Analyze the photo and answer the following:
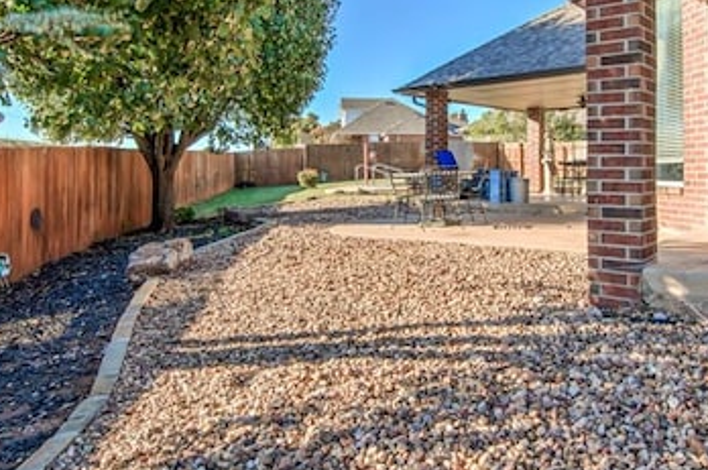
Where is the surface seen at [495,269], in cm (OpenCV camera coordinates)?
(126, 29, 531)

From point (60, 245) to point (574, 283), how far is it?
23.9 feet

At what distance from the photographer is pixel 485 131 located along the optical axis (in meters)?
49.1

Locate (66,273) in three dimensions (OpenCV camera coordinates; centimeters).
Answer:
(-347, 42, 808)

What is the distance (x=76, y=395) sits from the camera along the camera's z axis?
419cm

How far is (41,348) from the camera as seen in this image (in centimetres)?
523

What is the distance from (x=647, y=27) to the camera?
11.6 ft

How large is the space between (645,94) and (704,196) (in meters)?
2.62

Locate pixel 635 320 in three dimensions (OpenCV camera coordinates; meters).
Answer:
(1.68, 0.50, 3.53)

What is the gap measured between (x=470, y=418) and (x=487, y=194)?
1041cm

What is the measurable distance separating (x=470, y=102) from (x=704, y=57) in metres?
8.66

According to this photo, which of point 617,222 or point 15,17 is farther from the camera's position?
point 617,222

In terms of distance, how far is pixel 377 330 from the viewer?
4.07 meters

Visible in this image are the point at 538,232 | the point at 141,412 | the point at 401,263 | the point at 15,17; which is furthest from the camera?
the point at 538,232

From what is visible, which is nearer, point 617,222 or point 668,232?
point 617,222

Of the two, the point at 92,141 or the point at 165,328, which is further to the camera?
the point at 92,141

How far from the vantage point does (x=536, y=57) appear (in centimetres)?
1026

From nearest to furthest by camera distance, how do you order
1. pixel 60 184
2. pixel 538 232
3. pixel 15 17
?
1. pixel 15 17
2. pixel 538 232
3. pixel 60 184

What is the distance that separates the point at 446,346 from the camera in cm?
357

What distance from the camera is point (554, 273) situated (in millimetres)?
4921

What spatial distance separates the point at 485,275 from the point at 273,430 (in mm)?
2661

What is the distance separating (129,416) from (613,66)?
3429 mm

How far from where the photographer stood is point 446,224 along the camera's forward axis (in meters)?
8.74
